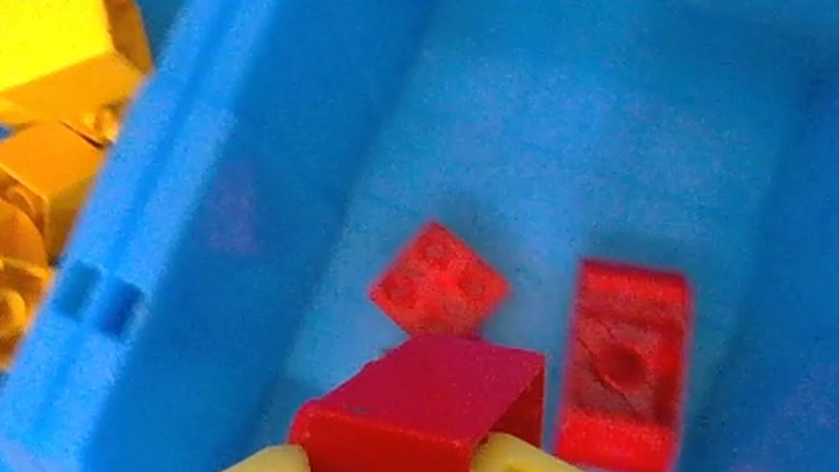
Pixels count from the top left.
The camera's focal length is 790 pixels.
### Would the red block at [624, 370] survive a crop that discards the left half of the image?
yes

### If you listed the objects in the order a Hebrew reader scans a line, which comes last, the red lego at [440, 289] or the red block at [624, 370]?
the red lego

